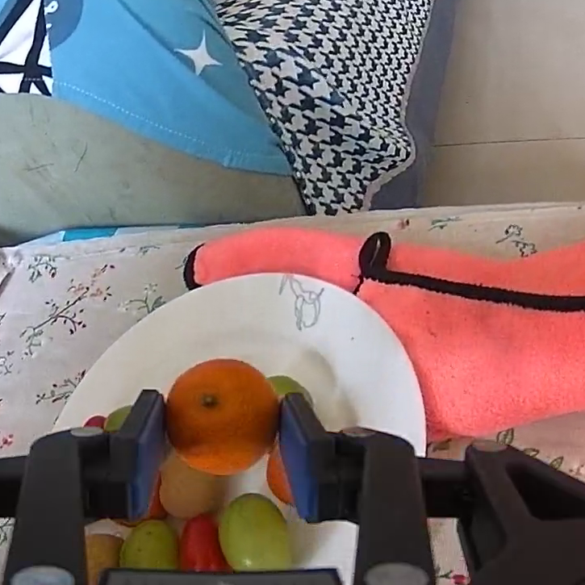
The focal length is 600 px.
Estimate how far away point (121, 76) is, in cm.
34.7
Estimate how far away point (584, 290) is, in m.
0.21
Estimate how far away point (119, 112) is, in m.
0.37
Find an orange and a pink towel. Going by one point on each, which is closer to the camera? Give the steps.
Orange: pixel (221, 414), depth: about 13.2 cm
Pink towel: pixel (566, 336), depth: about 18.9 cm
Comparison: 13.2 < 18.9
Closer to the camera: orange
